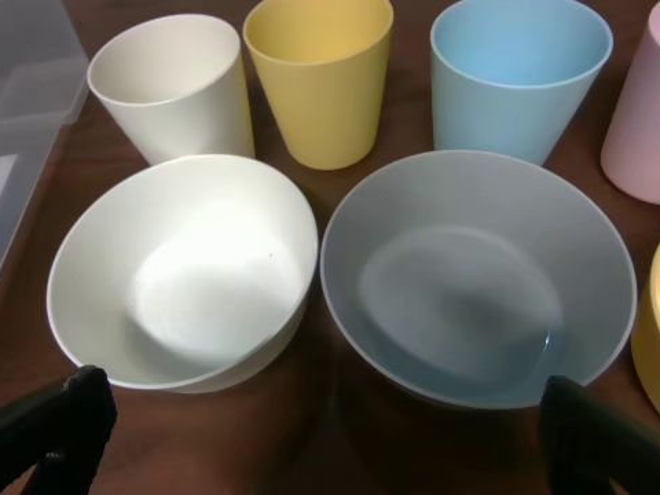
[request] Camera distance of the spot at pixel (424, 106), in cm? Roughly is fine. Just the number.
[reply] 30
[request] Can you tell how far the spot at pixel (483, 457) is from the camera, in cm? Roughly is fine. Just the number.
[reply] 18
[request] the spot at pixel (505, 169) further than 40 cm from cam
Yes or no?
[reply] No
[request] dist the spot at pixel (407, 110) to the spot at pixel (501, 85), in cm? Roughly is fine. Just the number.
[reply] 12
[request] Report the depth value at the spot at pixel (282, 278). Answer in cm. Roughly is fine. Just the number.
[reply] 23
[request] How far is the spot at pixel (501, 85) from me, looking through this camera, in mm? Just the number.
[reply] 185
